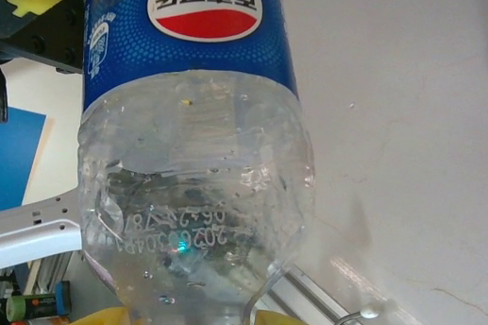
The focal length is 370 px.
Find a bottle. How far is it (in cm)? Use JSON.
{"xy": [197, 171], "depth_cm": 7.5}
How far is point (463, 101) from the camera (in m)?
0.285
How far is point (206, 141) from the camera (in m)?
0.075
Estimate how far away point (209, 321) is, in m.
0.074
